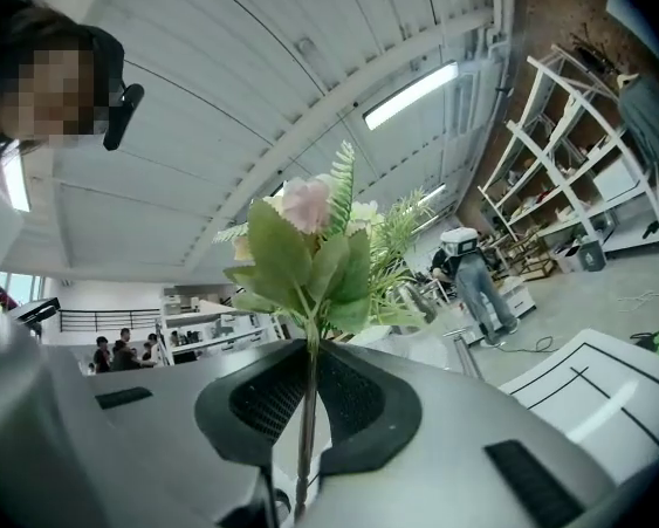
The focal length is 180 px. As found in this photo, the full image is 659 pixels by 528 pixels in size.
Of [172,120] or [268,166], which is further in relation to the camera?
[268,166]

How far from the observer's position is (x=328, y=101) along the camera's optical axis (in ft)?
4.165

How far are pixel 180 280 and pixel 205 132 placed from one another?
278.6 cm

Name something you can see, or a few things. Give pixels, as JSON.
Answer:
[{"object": "flowers", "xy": [311, 254]}]

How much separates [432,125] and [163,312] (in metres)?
4.776

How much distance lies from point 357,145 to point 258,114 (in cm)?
135.3

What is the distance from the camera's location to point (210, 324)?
2554mm

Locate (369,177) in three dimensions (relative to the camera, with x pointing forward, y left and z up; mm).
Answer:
(2818, -703, 1478)

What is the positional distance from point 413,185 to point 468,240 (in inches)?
109.39

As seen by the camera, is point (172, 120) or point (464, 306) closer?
point (172, 120)

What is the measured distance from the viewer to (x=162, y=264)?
2.250 m

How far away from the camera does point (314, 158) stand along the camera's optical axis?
6.464 ft

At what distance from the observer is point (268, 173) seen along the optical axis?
1669 millimetres

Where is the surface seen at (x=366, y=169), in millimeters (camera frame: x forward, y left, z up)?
(2603, -623, 1513)

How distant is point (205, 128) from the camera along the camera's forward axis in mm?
1047

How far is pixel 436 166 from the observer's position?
327.0 cm

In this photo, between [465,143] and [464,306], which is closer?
[464,306]

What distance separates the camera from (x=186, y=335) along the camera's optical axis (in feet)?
6.780
